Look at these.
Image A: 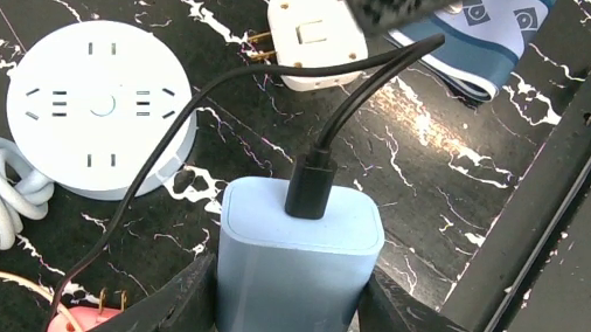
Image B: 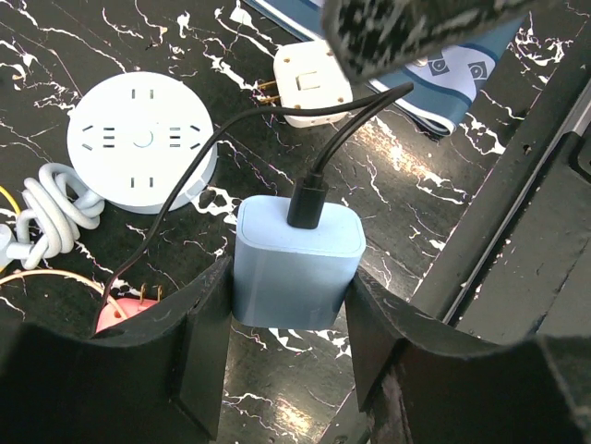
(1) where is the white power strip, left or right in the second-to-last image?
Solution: left
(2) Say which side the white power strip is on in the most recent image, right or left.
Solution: left
